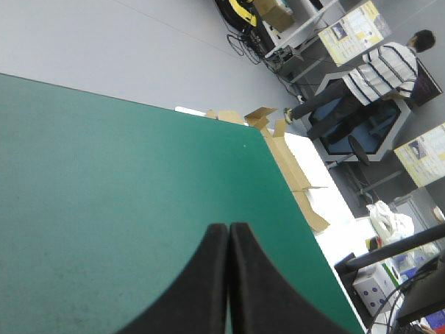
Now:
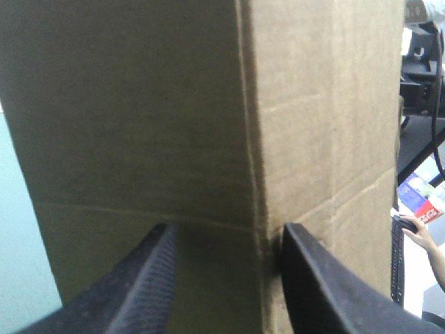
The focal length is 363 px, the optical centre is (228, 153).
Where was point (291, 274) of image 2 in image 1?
on the gripper
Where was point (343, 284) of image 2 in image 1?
on the gripper
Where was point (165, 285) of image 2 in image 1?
on the gripper
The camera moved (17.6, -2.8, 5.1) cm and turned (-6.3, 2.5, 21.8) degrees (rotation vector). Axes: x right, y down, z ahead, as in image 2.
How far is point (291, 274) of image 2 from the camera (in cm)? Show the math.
Same point in image 1: it moves with the camera, so can't triangulate
Estimated depth ≈ 10.5 cm
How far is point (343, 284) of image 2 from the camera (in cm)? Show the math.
Same point in image 1: it moves with the camera, so can't triangulate
Estimated depth ≈ 8.1 cm
